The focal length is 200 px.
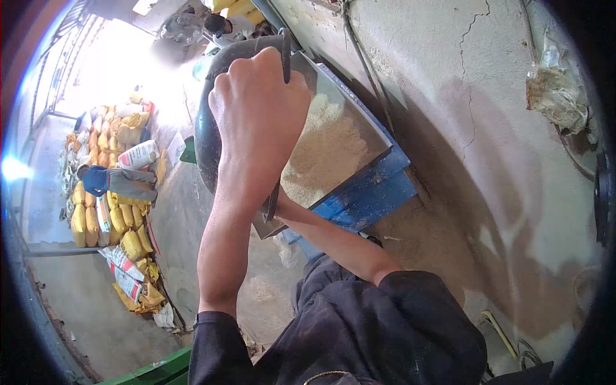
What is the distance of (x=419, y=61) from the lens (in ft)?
1.469

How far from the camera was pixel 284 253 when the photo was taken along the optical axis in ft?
5.564

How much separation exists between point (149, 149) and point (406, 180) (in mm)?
3711

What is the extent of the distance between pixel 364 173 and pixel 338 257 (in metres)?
0.404

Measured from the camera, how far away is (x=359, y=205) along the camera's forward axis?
73.2 centimetres

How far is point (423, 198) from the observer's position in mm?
1291

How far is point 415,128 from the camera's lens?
0.915 meters

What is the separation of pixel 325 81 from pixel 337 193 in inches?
16.53

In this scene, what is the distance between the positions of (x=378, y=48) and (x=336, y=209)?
2.271 ft

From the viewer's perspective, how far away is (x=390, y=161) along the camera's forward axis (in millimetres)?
685

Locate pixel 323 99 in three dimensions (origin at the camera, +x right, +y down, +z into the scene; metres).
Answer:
(0.048, -0.327, 0.604)

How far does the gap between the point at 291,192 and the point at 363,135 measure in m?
0.279

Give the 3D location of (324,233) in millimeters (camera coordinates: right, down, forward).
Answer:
(33, 77, 407)

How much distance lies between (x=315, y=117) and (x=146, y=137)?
12.715 ft

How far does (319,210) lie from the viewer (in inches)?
30.82

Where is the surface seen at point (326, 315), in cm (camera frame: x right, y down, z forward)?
(3.1, 20.6, 29.5)

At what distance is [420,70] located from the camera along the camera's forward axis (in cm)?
48.3

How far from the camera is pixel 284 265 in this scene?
1.689 meters
